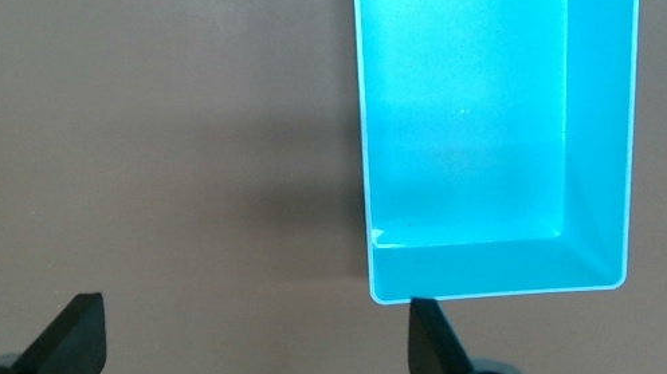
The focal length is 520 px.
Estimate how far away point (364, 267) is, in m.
0.588
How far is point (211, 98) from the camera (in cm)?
55.6
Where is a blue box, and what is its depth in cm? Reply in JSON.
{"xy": [497, 51], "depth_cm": 54.4}
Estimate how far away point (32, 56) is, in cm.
55.0
